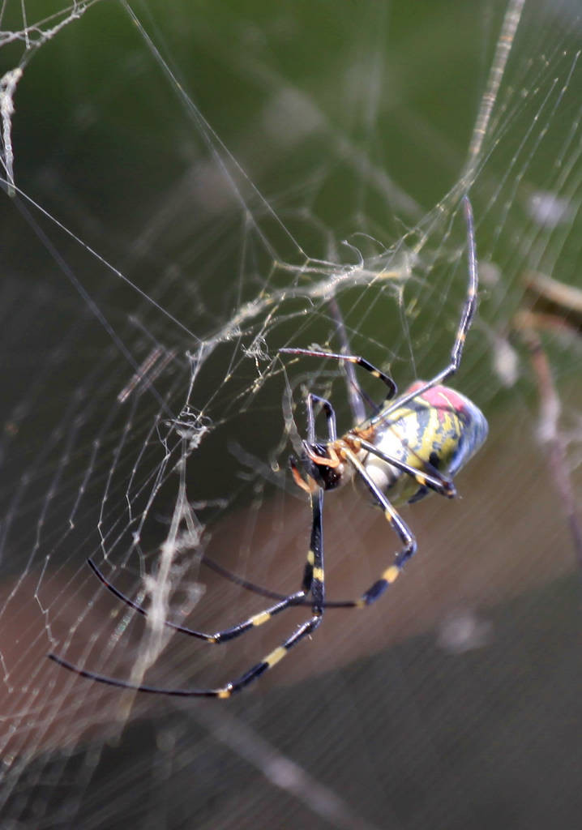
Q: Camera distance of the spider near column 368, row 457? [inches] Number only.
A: 5.7
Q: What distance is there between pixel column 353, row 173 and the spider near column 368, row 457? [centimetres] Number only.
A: 5.2
